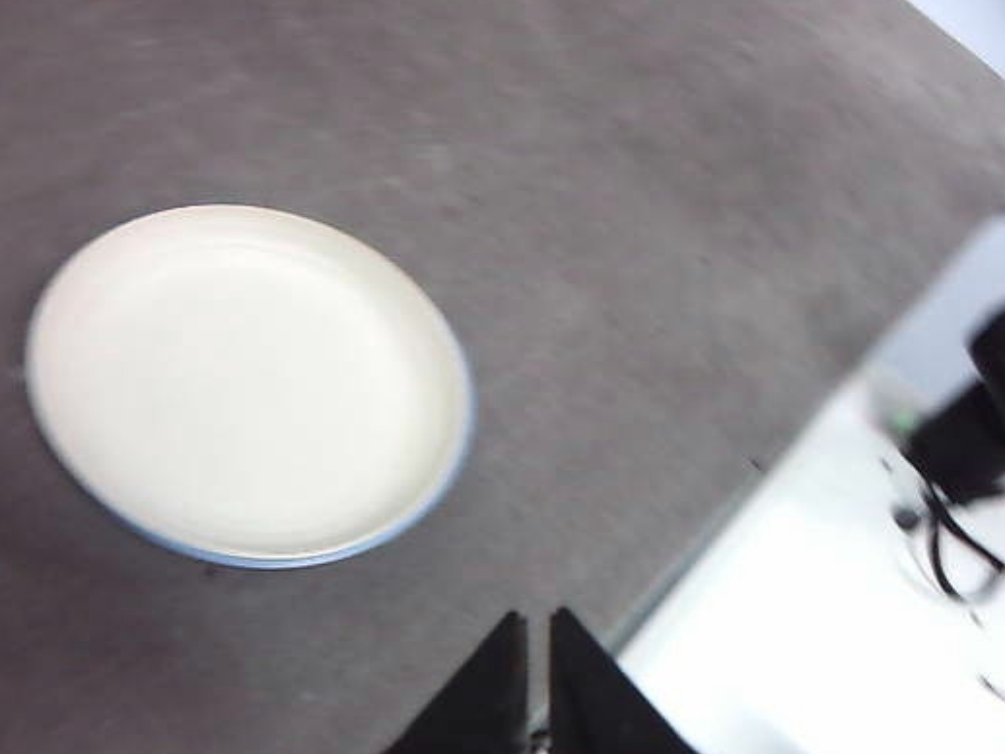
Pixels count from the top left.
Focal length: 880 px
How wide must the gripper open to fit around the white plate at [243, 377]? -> About 21.7 cm.
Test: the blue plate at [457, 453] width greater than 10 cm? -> Yes.
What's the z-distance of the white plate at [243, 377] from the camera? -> About 46.2 cm.
